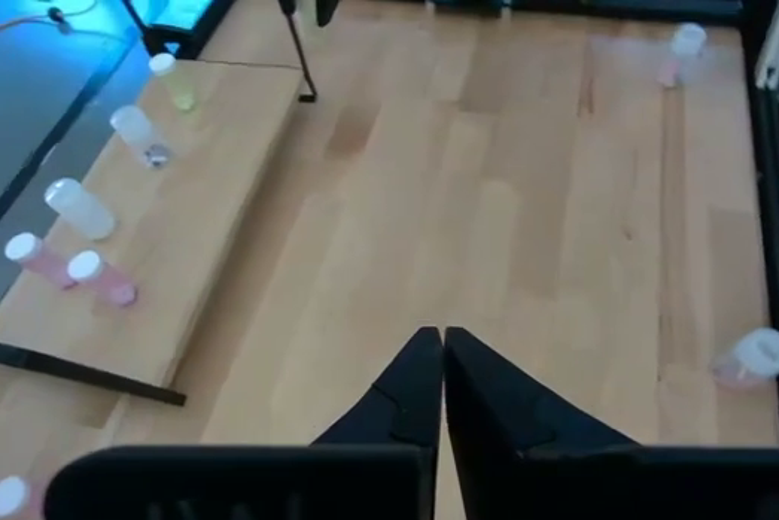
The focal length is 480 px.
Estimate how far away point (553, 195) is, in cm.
52.0
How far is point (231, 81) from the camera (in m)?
0.586
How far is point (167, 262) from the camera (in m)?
0.468
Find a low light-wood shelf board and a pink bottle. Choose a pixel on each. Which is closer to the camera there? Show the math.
Low light-wood shelf board: at (176, 203), depth ≈ 50.3 cm
Pink bottle: at (90, 270), depth ≈ 39.6 cm
Depths: 39.6 < 50.3
Closer: pink bottle
